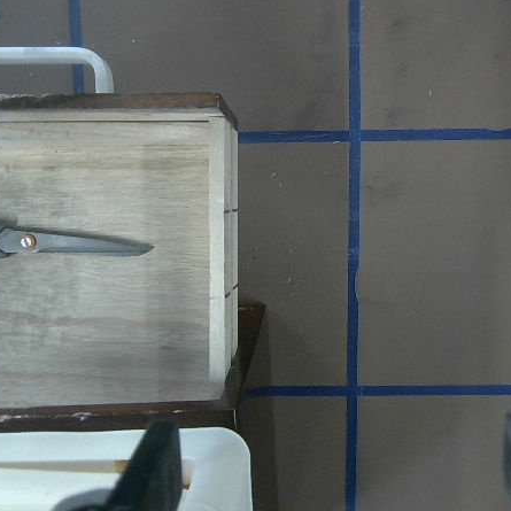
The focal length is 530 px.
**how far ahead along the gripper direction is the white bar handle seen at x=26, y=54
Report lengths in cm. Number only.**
18.2

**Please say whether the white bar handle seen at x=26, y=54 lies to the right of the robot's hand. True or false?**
false

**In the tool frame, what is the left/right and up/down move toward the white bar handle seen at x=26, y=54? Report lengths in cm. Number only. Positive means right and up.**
(-18.1, 15.2)

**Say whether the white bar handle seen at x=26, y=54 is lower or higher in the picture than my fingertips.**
higher

